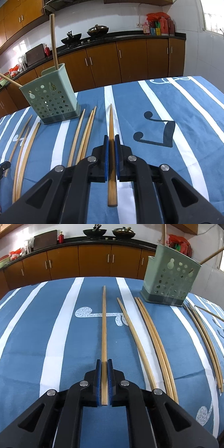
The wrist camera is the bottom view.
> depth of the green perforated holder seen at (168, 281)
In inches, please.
7.4in
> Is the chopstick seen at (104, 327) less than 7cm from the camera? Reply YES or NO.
NO
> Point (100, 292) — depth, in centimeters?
24.1cm
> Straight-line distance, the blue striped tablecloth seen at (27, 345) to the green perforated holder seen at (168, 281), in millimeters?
300mm
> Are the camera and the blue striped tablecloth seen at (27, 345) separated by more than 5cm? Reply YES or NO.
YES
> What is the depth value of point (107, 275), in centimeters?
118.2cm
